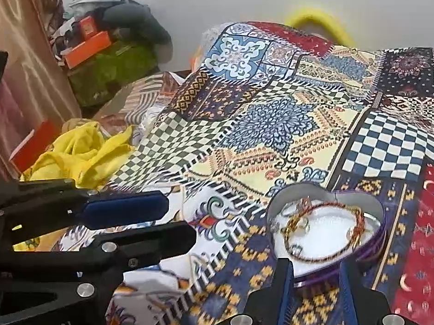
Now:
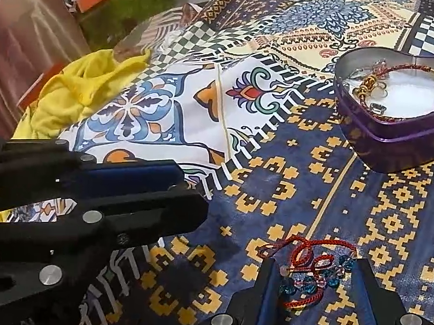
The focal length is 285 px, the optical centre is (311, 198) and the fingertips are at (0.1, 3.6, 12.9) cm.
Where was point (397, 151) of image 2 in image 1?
[310, 283]
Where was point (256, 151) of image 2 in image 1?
[211, 277]
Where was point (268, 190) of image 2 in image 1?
[219, 311]
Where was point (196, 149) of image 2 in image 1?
[168, 277]
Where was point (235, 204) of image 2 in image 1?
[198, 321]
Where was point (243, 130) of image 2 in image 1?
[202, 257]
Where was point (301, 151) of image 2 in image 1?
[242, 280]
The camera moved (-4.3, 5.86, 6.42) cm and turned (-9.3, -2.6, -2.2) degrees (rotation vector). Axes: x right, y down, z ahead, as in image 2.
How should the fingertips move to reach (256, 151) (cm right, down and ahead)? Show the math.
In image 1: (211, 277)
Lens distortion: too large to triangulate
Depth by eye ≈ 18.0 cm
Right of the camera ≈ -3.6 cm
Down from the camera ≈ -3.1 cm
Offset = (right, down, depth) - fingertips = (-3.6, -3.1, 18.0) - (0.1, 3.6, 12.9) = (-3.7, -6.7, 5.1) cm
If I closed now, would that point be between the fingertips? no
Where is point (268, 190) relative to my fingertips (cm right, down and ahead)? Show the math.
In image 1: (219, 311)
Lens distortion: too large to triangulate
Depth by eye ≈ 15.9 cm
Right of the camera = (x - centre x) × depth / focal length = (268 - 311) × 15.9 / 285 = -2.4 cm
Down from the camera = (y - centre y) × depth / focal length = (190 - 198) × 15.9 / 285 = -0.4 cm
Offset = (right, down, depth) - fingertips = (-2.4, -0.4, 15.9) - (0.1, 3.6, 12.9) = (-2.5, -4.0, 3.0) cm
If I closed now, would that point be between the fingertips? no
